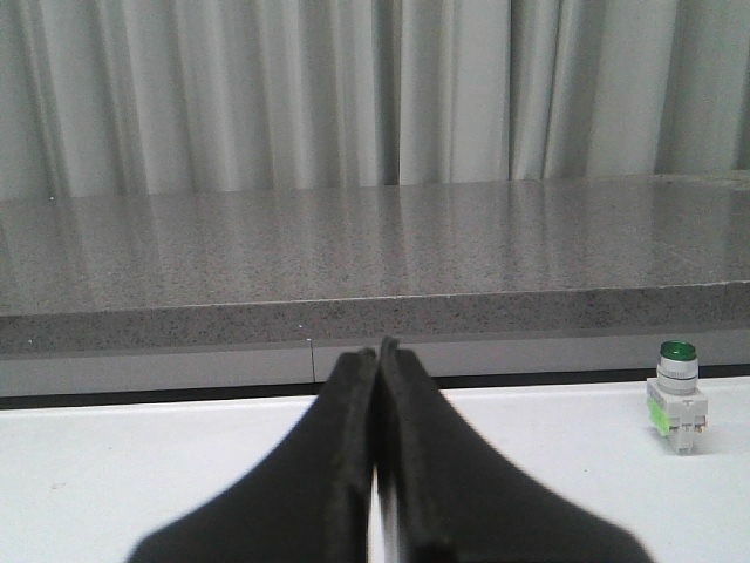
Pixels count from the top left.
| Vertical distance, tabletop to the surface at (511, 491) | 23 centimeters. |
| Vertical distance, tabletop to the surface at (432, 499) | 23 centimeters. |
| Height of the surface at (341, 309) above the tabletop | 9 centimeters. |
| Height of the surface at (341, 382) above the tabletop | 23 centimeters. |
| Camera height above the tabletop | 28 centimeters. |
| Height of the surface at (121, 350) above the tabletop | 6 centimeters. |
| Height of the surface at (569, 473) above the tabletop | 0 centimeters. |
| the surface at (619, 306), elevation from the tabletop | 8 centimeters. |
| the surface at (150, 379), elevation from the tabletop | 2 centimeters. |
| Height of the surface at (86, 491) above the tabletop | 0 centimeters. |
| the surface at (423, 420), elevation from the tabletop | 23 centimeters. |
